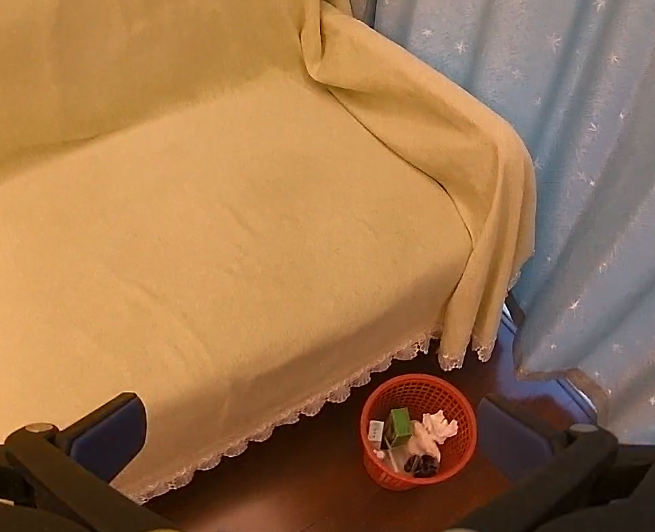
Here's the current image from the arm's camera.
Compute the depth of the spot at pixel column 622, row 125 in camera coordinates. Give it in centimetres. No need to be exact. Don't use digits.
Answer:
Sixty-eight centimetres
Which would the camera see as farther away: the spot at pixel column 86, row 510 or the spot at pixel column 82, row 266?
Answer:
The spot at pixel column 82, row 266
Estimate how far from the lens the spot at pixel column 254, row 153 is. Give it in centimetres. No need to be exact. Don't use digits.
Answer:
Eighty-five centimetres
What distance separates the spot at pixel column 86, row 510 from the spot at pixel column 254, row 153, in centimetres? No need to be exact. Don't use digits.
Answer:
Eighty-two centimetres
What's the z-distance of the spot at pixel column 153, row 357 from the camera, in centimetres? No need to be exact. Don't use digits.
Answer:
Sixty-one centimetres
